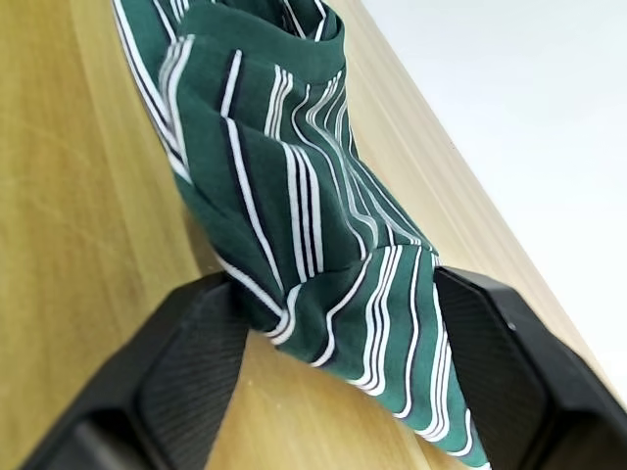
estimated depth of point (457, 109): 0.552 m
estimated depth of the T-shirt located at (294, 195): 0.106 m
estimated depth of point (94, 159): 0.112 m
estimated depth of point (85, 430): 0.046 m
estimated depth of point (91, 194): 0.107 m
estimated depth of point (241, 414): 0.104 m
